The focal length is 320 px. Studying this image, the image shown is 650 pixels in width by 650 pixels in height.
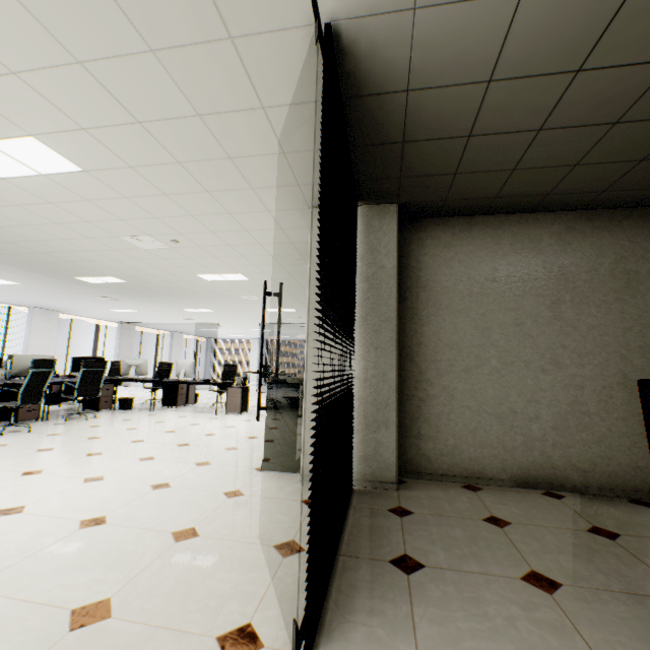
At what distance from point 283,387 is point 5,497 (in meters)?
2.58

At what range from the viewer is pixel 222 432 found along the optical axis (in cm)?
568

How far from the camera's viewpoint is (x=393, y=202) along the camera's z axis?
3.58 m

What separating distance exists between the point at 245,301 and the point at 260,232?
5180 mm

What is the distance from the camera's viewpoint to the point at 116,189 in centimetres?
348

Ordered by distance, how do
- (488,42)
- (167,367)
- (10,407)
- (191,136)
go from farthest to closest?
(167,367), (10,407), (191,136), (488,42)

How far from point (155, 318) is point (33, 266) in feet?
24.4

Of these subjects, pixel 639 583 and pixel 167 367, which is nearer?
pixel 639 583

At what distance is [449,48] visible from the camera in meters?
1.85

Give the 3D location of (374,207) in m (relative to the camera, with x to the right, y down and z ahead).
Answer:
(0.55, -1.32, 3.65)

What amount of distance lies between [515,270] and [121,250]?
583cm

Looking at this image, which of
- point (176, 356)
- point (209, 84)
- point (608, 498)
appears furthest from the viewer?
point (176, 356)

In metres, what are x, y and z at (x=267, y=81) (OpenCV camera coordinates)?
(-0.37, -1.57, 2.10)

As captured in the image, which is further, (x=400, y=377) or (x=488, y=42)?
(x=400, y=377)

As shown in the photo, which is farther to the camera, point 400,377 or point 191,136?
point 400,377

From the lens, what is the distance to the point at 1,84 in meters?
2.18

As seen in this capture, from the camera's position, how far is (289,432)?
370cm

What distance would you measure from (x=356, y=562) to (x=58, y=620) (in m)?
1.51

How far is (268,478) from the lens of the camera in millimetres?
3420

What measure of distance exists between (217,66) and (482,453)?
4076 millimetres

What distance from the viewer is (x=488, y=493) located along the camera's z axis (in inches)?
126

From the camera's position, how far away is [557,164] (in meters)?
2.84

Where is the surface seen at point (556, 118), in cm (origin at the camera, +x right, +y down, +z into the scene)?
(166, -148, 233)
